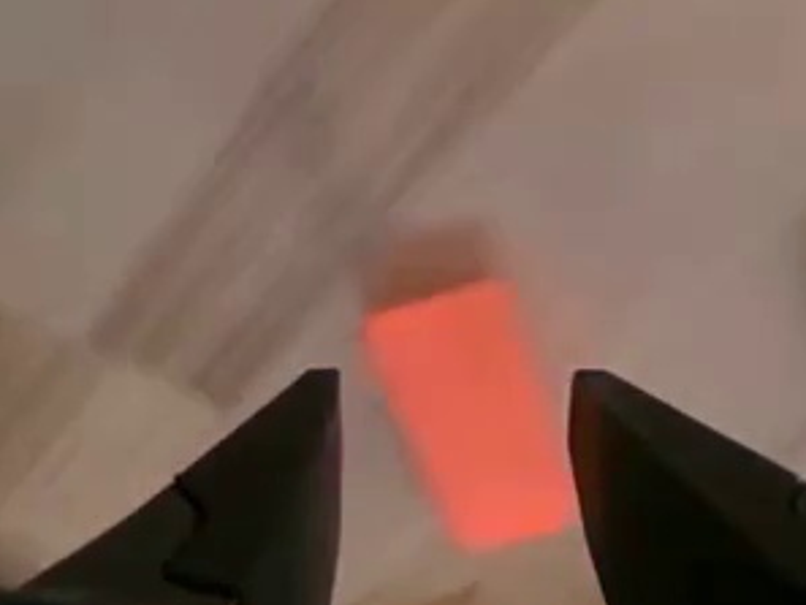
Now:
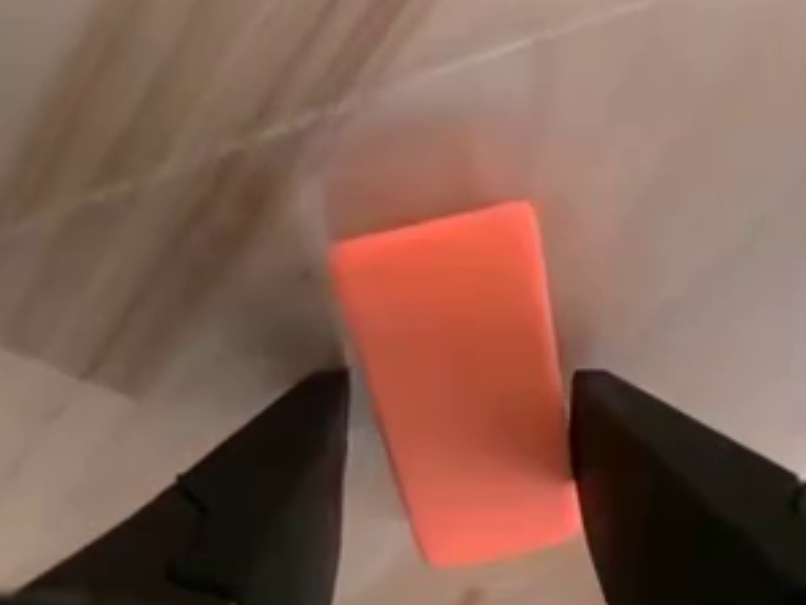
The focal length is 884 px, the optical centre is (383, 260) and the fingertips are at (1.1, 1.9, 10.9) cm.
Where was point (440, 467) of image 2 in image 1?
[455, 473]
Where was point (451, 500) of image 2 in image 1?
[471, 493]
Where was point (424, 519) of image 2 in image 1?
[443, 511]
